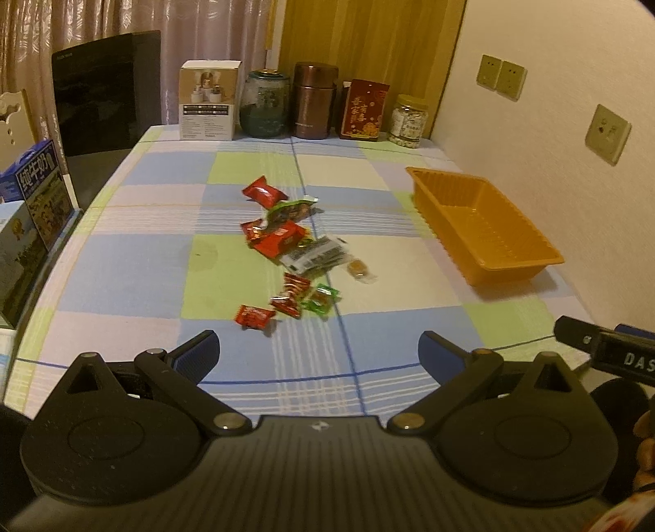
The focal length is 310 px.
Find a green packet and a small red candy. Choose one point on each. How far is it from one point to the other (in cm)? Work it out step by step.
Green packet: at (294, 209), depth ≈ 45.9 cm
Small red candy: at (249, 316), depth ≈ 30.6 cm
Difference in the image plane ≈ 13.9 cm
Depth difference = 45.9 - 30.6 = 15.3 cm
Straight-line distance = √(difference in the image plane² + depth difference²) = √(13.9² + 15.3²) = 20.7 cm
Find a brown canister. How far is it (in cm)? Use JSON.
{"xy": [315, 80], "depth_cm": 64.3}
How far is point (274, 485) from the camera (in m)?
0.042
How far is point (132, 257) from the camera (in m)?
0.356
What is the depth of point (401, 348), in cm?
31.9
